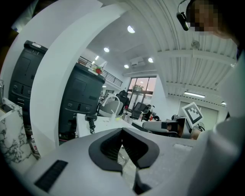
Checking pixel x=130, y=105 against the hair dryer at pixel x=90, y=121, the one with less depth is the hair dryer at pixel x=90, y=121.
From the camera's viewpoint, the farther of pixel x=155, y=54 and pixel x=145, y=70 is pixel x=145, y=70.
Of pixel x=84, y=56 and pixel x=140, y=105, the lower depth value goes to pixel x=140, y=105.
The straight-line distance between pixel x=117, y=50 and the hair dryer at pixel x=90, y=121 is 5.98 m.
In this photo, of pixel x=136, y=67 and pixel x=117, y=50, the more distant one is pixel x=136, y=67.
The Euclidean distance from pixel x=130, y=105 to pixel x=140, y=105 measures 4.64 m.
